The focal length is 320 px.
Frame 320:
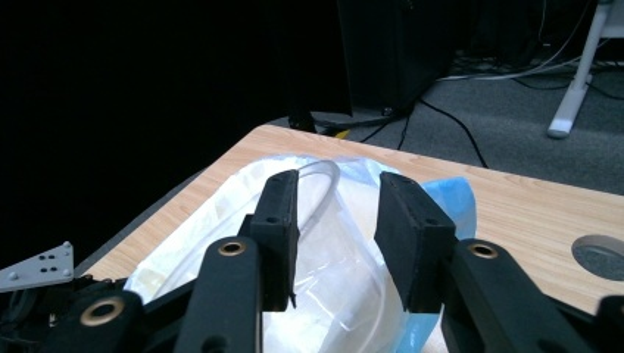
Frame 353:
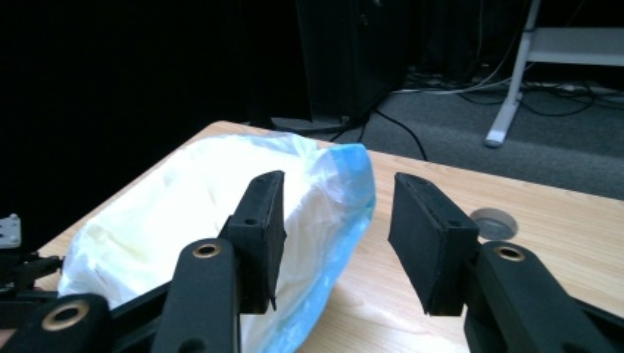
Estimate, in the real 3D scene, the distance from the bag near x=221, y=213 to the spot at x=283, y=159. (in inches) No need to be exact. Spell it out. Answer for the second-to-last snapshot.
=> three inches
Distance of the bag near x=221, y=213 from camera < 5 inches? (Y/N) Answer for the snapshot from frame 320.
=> N
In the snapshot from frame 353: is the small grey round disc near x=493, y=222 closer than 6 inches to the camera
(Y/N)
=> N
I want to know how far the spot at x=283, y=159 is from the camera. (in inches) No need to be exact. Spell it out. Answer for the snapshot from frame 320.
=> eleven inches
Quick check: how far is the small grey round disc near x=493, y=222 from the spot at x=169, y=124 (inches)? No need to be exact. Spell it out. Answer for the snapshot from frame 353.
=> forty-five inches
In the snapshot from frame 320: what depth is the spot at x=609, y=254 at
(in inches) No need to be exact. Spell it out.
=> twelve inches
